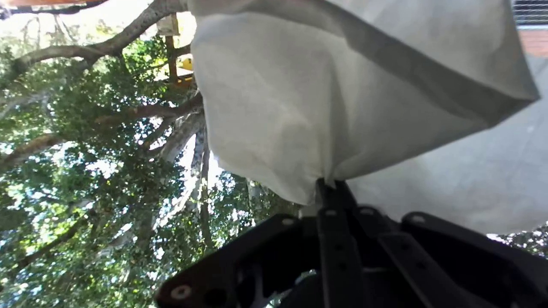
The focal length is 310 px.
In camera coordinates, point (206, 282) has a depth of 3.5 in.
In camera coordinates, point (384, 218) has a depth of 4.9 in.
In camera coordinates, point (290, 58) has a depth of 6.5 in.
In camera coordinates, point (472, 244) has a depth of 4.1 in.
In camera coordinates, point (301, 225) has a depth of 4.8 in.
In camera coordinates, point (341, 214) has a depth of 4.9 in.
